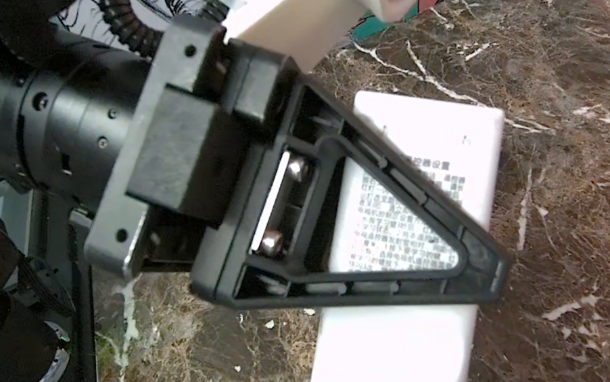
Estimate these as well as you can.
Answer this for the image: pixel (432, 247) closer to the camera than pixel (27, 354)? Yes
Judging from the image, how far is pixel (432, 247) from pixel (27, 354), in cm? 31.8 cm
Depth ordering question: pixel (215, 294) in front of pixel (41, 122) relative to the camera? Yes
